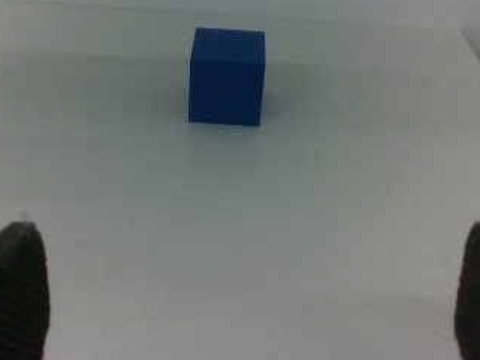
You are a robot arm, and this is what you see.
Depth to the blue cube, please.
approx. 45.6 cm
